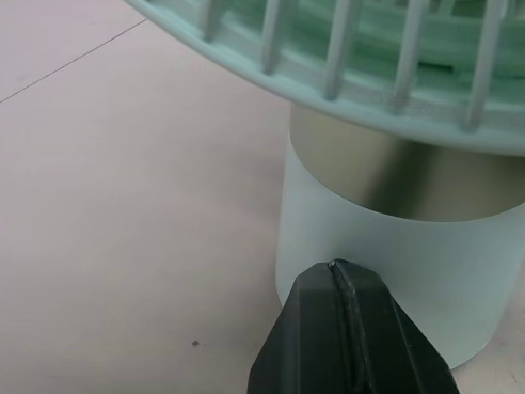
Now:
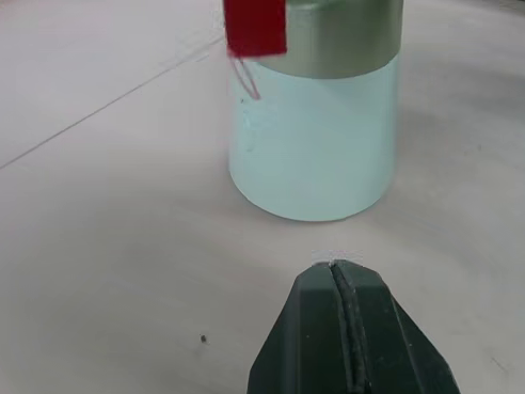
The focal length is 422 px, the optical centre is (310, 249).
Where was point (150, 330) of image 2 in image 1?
out of view
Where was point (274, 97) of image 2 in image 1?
moved
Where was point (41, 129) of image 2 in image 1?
out of view
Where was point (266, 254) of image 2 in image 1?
[149, 305]
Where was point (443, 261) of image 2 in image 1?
hidden
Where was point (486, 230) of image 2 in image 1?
hidden
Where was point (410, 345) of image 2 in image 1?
on the gripper
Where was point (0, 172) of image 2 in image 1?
out of view
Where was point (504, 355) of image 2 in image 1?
out of view
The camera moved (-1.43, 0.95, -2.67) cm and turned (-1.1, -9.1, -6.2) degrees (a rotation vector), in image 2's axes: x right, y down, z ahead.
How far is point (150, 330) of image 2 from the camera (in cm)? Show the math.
Match in image 1: out of view, so can't triangulate
Depth by eye ≈ 15.0 cm
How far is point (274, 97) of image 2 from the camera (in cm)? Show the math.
Match in image 1: it moved, so can't triangulate
Depth by eye ≈ 15.2 cm
